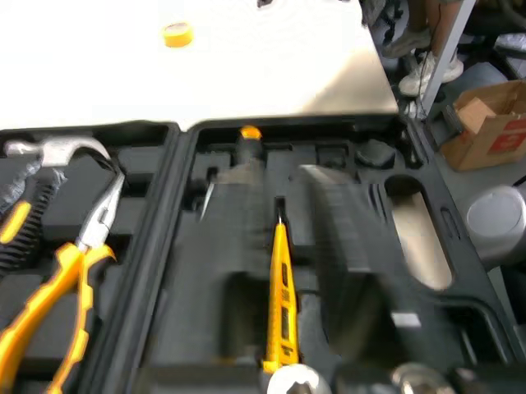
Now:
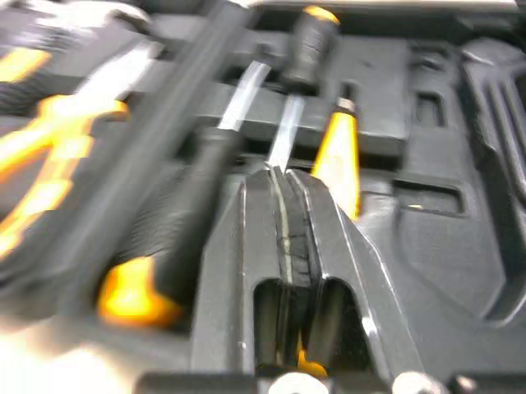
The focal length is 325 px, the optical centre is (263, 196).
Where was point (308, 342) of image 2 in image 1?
out of view
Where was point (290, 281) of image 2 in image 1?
out of view
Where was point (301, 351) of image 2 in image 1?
out of view
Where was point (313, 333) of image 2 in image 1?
out of view
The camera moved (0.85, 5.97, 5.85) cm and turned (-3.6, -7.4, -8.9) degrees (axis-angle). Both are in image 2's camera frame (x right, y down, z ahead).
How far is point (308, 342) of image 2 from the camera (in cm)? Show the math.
Match in image 1: out of view, so can't triangulate
Depth ~ 6.6 cm
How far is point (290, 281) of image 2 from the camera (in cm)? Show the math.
Match in image 1: out of view, so can't triangulate
Depth ~ 6.0 cm
